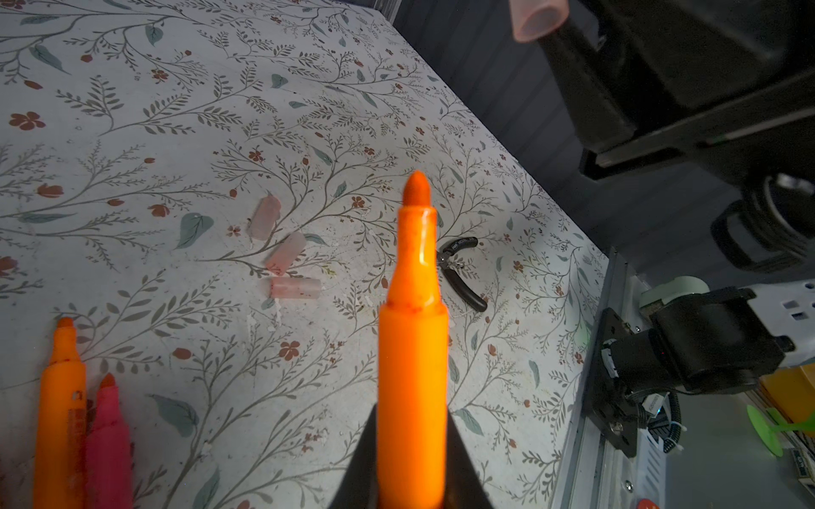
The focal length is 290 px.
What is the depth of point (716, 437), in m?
0.414
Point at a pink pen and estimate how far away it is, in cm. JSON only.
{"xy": [106, 462], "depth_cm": 13.1}
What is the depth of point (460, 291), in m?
0.307
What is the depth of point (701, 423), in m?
0.415
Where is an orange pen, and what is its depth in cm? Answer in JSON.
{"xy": [411, 407], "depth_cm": 5.5}
